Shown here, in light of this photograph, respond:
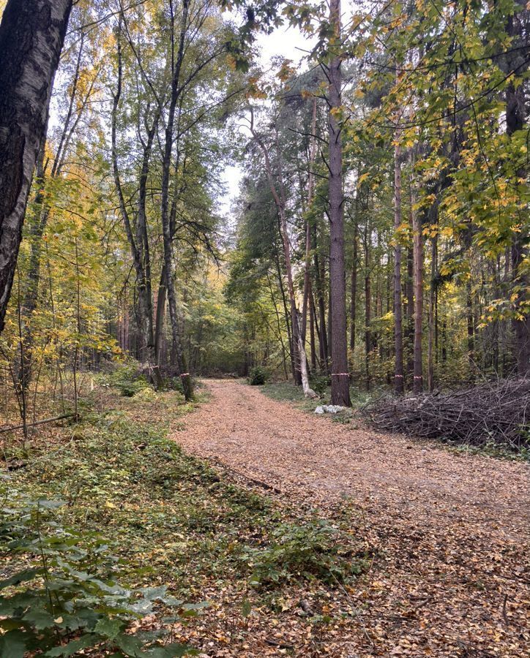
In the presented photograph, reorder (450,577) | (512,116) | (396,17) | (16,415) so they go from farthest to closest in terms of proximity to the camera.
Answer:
(512,116) > (16,415) > (396,17) > (450,577)

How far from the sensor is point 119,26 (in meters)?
10.9

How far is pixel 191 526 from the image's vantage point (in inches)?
135

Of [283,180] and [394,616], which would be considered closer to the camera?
[394,616]

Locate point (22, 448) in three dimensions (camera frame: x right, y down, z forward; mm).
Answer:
(-3346, 1651, 5062)

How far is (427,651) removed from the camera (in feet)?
6.27

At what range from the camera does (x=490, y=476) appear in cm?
503

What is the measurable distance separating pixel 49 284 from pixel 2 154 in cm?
558

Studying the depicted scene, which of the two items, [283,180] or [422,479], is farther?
[283,180]

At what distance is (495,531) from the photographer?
3.33m

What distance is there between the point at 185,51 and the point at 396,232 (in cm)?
1027

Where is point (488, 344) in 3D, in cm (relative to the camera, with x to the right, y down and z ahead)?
(731, 51, 1201)

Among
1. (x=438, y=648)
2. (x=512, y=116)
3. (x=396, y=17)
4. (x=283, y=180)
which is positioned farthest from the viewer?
(x=283, y=180)

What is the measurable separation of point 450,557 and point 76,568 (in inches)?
106

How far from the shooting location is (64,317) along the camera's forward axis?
657 centimetres

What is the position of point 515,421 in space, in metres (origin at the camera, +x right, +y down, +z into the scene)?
(4.47, 1.65, 6.55)

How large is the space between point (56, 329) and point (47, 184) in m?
2.34

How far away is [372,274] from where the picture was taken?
21188 mm

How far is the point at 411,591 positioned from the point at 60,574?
2162mm

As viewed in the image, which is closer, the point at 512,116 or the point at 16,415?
the point at 16,415

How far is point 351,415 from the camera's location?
9.34 metres

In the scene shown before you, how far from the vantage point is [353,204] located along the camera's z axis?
17609 mm

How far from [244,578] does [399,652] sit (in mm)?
1080
